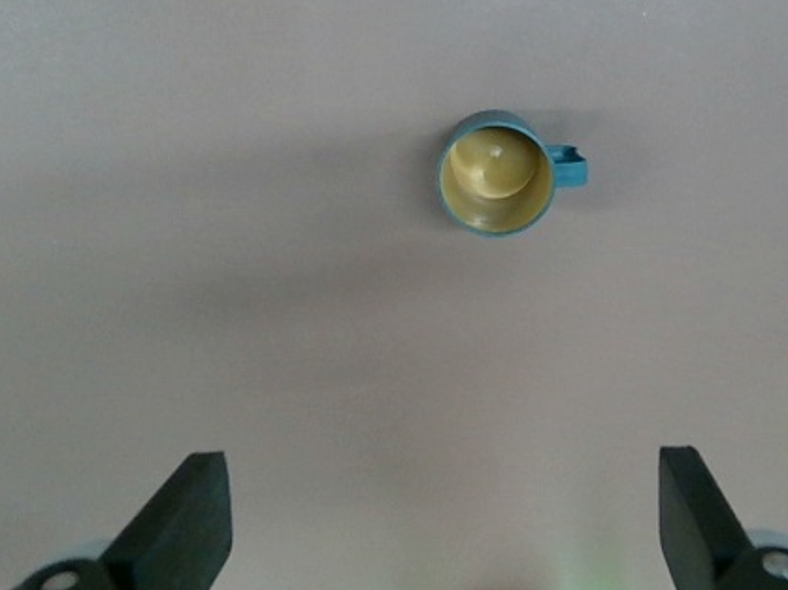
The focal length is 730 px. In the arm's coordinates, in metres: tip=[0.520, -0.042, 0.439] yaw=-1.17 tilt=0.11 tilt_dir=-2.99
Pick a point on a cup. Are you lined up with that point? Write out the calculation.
Cup: at (498, 174)
Spot straight below the gripper: (488, 153)
Offset right in the picture: about 0.007 m
Offset up in the picture: about -0.018 m
Picture right, in the arm's axes = (cos(yaw), sin(yaw)) = (cos(-1.17), sin(-1.17)) = (0.390, -0.921)
Picture up, in the arm's axes = (-sin(yaw), cos(yaw)) = (0.921, 0.390)
Move = offset right * picture right + offset up * picture up = 0.007 * (0.390, -0.921) + (-0.018) * (0.921, 0.390) = (-0.014, -0.013) m
New position = tip + move = (0.520, -0.042) + (-0.014, -0.013) = (0.506, -0.055) m
Distance to move = sqrt((-0.014)^2 + (-0.013)^2) = 0.019 m
Lined up (within 0.02 m)? 0.019 < 0.02, so yes
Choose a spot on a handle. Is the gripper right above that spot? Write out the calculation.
Handle: at (570, 164)
Spot straight below the gripper: (488, 153)
Offset right in the picture: about 0.059 m
Offset up in the picture: about 0.002 m
Picture right, in the arm's axes = (cos(yaw), sin(yaw)) = (cos(-1.17), sin(-1.17)) = (0.390, -0.921)
Picture up, in the arm's axes = (-sin(yaw), cos(yaw)) = (0.921, 0.390)
Move = offset right * picture right + offset up * picture up = 0.059 * (0.390, -0.921) + 0.002 * (0.921, 0.390) = (0.025, -0.054) m
New position = tip + move = (0.520, -0.042) + (0.025, -0.054) = (0.545, -0.096) m
Distance to move = sqrt(0.025^2 + (-0.054)^2) = 0.060 m
Lined up (within 0.02 m)? 0.060 >= 0.02, so no
